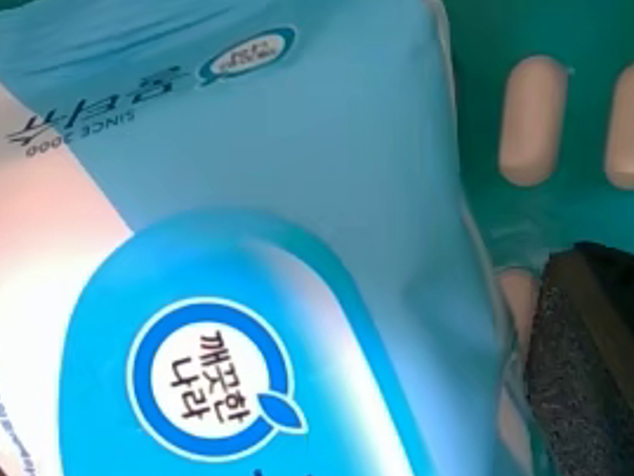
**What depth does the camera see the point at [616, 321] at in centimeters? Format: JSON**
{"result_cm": 10.1}

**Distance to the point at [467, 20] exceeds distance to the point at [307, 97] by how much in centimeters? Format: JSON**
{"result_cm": 4.5}

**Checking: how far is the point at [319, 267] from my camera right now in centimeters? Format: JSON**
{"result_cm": 10.1}

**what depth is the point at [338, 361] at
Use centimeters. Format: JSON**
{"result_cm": 10.1}

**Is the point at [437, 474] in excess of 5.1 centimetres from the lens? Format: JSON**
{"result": true}

